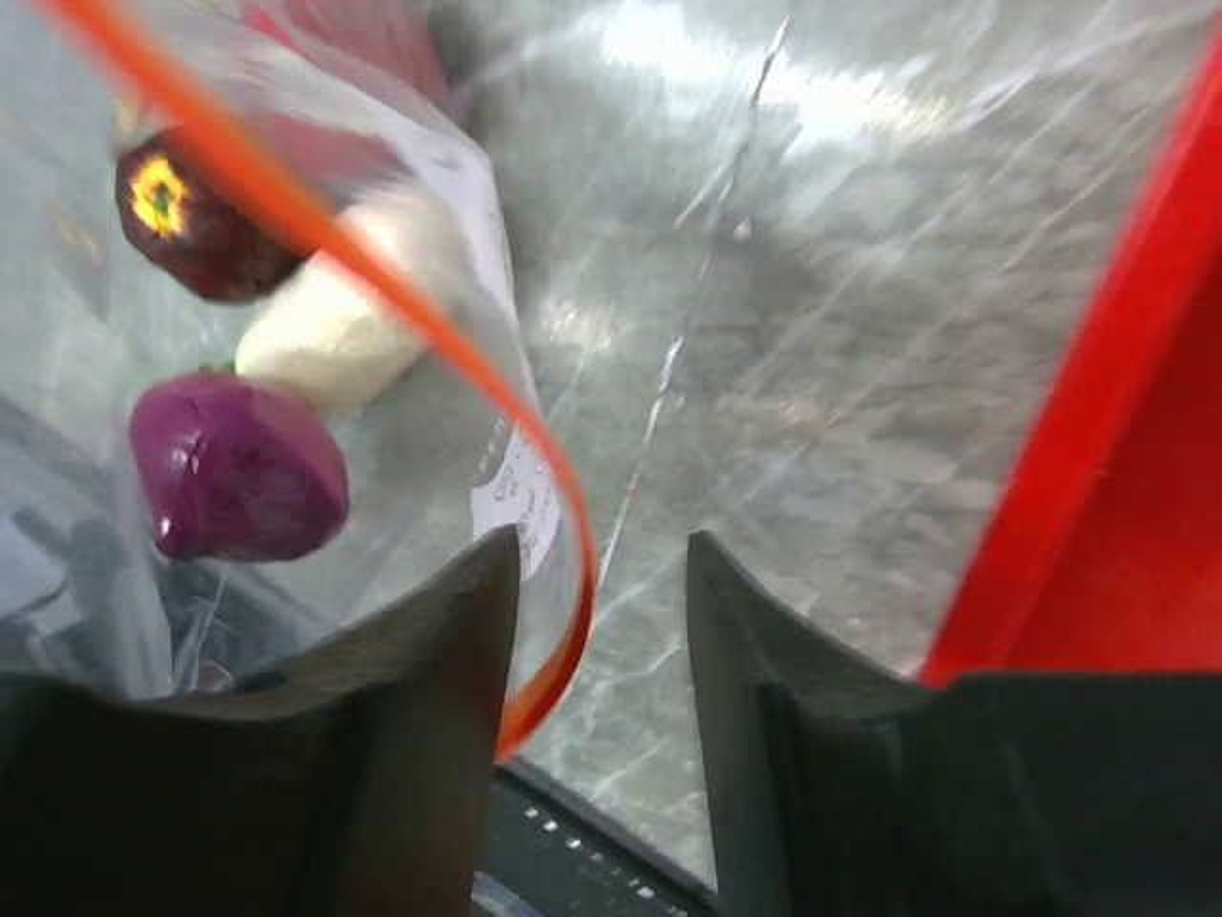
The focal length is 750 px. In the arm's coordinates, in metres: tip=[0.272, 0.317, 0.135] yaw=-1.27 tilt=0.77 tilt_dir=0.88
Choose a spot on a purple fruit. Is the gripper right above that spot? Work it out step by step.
Purple fruit: pixel (243, 476)
Spot straight below the gripper: (782, 428)
Gap right in the picture: about -0.152 m
Gap up in the picture: about -0.013 m
Picture right, in the arm's axes = (cos(yaw), sin(yaw)) = (cos(-1.27), sin(-1.27)) = (0.296, -0.955)
Picture up, in the arm's axes = (-sin(yaw), cos(yaw)) = (0.955, 0.296)
Move = gap right * picture right + gap up * picture up = -0.152 * (0.296, -0.955) + (-0.013) * (0.955, 0.296) = (-0.057, 0.141) m
New position = tip + move = (0.272, 0.317) + (-0.057, 0.141) = (0.215, 0.458) m
Length of the move = sqrt((-0.057)^2 + 0.141^2) = 0.152 m
Lined up (within 0.02 m)? 0.152 >= 0.02, so no
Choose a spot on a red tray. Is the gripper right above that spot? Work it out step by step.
Red tray: pixel (1096, 568)
Spot straight below the gripper: (782, 428)
Gap right in the picture: about 0.095 m
Gap up in the picture: about -0.031 m
Picture right, in the arm's axes = (cos(yaw), sin(yaw)) = (cos(-1.27), sin(-1.27)) = (0.296, -0.955)
Picture up, in the arm's axes = (-sin(yaw), cos(yaw)) = (0.955, 0.296)
Move = gap right * picture right + gap up * picture up = 0.095 * (0.296, -0.955) + (-0.031) * (0.955, 0.296) = (-0.001, -0.100) m
New position = tip + move = (0.272, 0.317) + (-0.001, -0.100) = (0.271, 0.217) m
Length of the move = sqrt((-0.001)^2 + (-0.100)^2) = 0.100 m
Lined up (within 0.02 m)? 0.100 >= 0.02, so no
